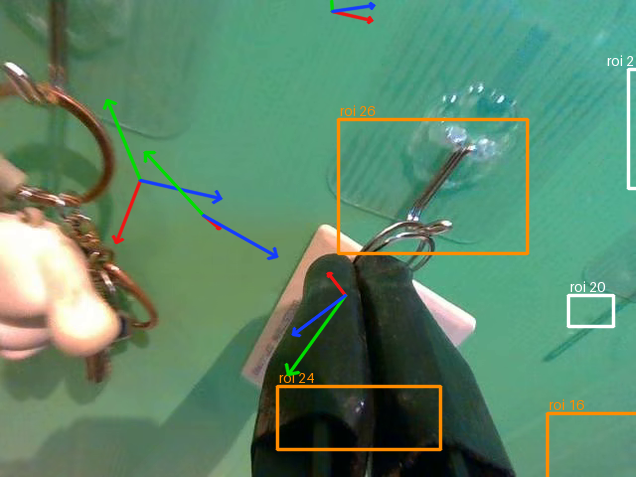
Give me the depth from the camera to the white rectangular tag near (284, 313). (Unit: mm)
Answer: 141
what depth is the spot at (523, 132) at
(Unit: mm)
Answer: 103
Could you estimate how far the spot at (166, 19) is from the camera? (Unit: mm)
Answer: 90
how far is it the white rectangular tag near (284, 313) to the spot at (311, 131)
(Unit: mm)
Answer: 66
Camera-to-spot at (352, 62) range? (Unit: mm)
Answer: 95
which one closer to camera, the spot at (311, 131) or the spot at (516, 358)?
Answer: spot at (311, 131)
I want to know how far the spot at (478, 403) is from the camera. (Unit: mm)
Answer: 62
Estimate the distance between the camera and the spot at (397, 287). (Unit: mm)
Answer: 81
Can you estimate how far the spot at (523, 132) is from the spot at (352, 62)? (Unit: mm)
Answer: 47
